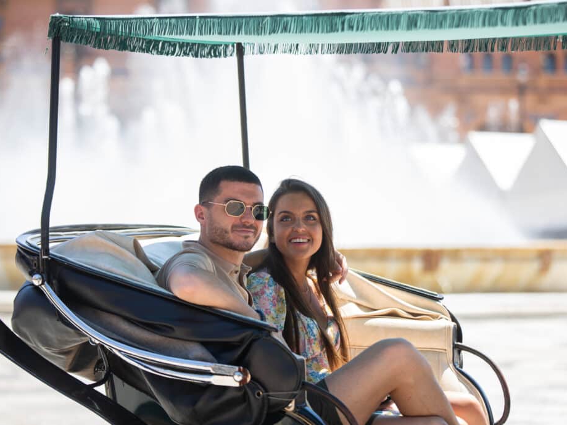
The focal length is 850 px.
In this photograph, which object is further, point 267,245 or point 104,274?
point 267,245

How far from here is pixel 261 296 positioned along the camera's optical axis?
312 cm

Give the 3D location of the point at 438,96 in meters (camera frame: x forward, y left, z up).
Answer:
(38.70, -7.07, 5.29)

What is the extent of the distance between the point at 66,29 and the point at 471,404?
6.42 feet

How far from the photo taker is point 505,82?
40058 mm

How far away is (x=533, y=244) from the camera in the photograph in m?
9.90

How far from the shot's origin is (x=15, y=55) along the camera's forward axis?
36.4 meters

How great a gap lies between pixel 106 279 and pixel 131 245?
36cm

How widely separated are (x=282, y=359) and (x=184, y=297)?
0.36m

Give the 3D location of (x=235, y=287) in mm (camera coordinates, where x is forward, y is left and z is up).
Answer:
(2790, 159, -246)

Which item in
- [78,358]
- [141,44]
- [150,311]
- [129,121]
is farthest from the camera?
[129,121]

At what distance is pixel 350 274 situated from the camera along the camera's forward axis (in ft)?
12.2

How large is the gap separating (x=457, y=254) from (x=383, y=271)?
88cm

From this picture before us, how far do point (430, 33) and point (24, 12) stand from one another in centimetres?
3841

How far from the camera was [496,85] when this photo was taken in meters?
39.7

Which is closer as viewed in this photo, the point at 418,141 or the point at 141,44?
the point at 141,44

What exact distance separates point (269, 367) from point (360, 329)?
1.32m

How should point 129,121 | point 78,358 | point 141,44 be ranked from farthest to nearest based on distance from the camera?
point 129,121 → point 141,44 → point 78,358

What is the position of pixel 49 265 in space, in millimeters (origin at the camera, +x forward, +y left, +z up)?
(2722, 755, -171)

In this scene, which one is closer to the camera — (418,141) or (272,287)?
(272,287)

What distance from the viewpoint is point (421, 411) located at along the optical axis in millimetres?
2803

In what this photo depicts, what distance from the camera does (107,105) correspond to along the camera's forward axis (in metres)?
35.2

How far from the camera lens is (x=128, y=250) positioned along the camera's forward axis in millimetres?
2933
